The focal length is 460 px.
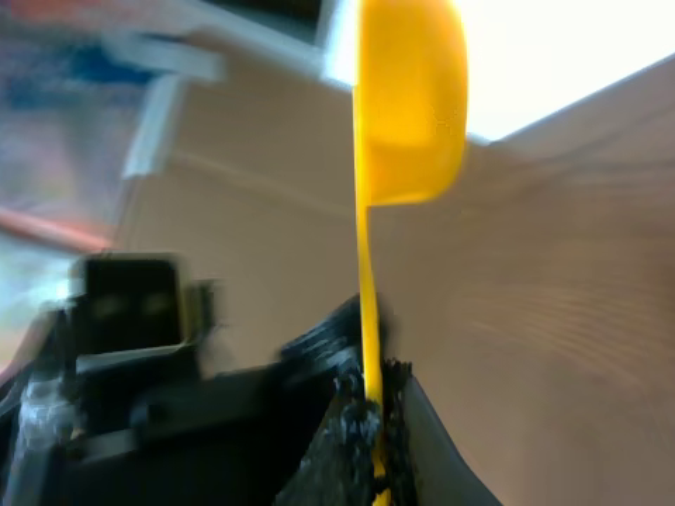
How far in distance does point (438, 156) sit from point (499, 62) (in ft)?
1.85

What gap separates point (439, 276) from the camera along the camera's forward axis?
0.86 m

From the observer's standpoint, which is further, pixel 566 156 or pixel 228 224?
pixel 228 224

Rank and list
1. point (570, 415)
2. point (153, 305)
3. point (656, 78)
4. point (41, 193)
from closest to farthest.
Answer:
point (153, 305), point (570, 415), point (656, 78), point (41, 193)

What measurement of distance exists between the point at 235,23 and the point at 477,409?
763 millimetres

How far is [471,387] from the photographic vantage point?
655 millimetres

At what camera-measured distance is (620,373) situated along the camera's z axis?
0.40 metres

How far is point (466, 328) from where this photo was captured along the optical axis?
2.410ft

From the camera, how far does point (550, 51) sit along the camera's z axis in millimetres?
524

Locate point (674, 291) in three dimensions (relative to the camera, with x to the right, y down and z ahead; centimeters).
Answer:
(28.9, 3.3, 37.1)

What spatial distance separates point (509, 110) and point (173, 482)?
71.8 cm

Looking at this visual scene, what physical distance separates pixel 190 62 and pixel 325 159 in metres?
0.29

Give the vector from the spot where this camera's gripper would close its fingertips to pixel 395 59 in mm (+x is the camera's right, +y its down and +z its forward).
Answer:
(9, -83, 18)

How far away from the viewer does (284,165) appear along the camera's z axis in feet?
2.74

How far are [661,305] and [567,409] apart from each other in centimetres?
14.4

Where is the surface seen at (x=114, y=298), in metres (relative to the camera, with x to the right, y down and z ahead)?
(-0.089, 0.018, 0.187)

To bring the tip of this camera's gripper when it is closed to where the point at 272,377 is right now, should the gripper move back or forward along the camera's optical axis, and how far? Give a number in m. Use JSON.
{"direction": "forward", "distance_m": 0.092}

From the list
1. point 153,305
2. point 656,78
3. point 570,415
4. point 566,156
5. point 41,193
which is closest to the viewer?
point 153,305

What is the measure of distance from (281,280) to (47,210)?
40.9cm

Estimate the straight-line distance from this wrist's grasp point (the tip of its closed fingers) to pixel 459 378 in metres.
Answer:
0.65

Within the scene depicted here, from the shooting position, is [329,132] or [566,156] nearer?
[566,156]

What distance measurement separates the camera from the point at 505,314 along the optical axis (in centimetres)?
63.1

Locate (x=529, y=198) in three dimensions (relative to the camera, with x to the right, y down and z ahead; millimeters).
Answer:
(287, -81, 664)

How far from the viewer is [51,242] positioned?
797 millimetres

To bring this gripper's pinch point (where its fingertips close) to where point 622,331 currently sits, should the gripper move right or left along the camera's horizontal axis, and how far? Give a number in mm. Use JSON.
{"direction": "right", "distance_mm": 263}

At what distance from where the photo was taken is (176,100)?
2.679ft

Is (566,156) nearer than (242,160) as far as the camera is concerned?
Yes
